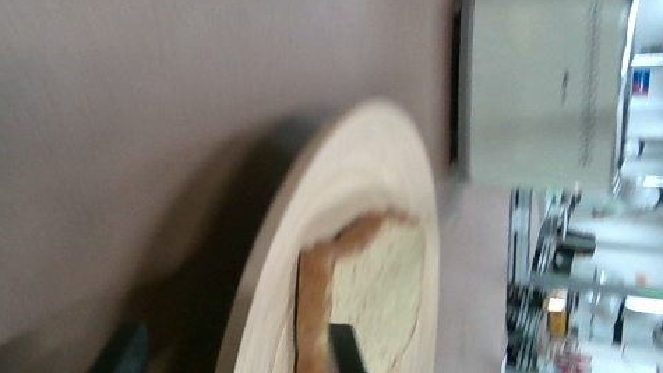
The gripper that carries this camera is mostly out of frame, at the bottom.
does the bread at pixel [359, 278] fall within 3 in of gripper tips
No.

